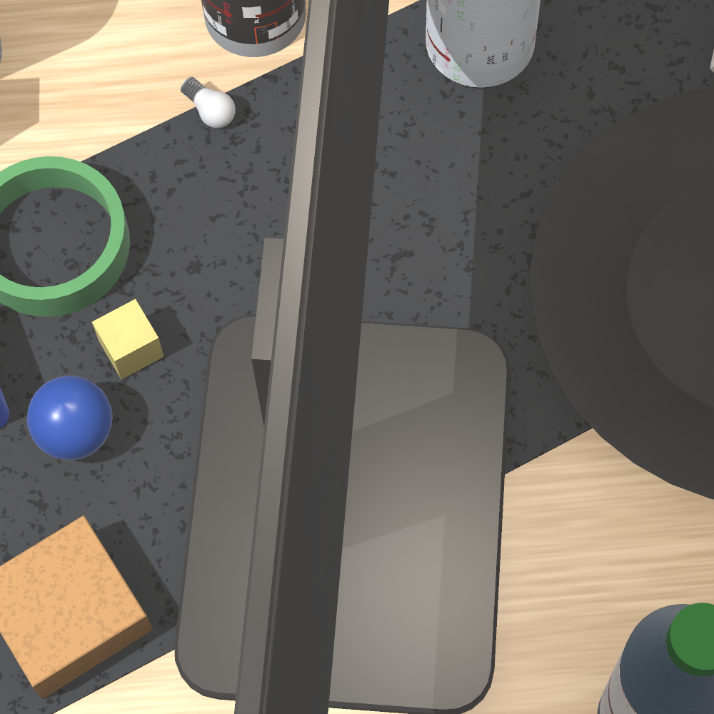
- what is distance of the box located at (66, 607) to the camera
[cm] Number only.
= 98.8
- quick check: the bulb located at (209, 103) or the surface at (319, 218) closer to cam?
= surface at (319, 218)
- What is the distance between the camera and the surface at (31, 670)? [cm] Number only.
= 97.5
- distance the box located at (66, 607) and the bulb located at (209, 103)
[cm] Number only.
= 31.4
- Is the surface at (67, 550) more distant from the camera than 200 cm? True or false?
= False
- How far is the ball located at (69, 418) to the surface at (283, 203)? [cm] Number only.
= 19.2
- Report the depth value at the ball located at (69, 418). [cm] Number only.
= 101.3
